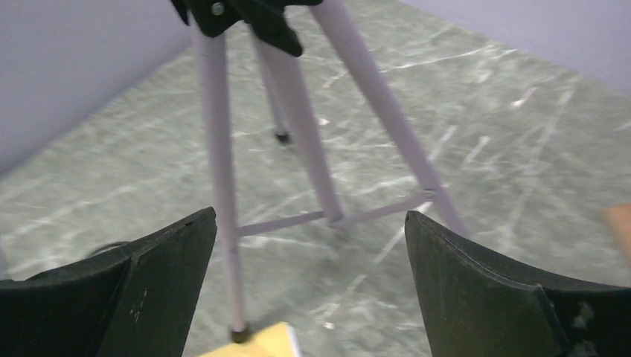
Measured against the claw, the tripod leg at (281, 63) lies left.
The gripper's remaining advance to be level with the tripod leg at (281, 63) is 6.6 centimetres.
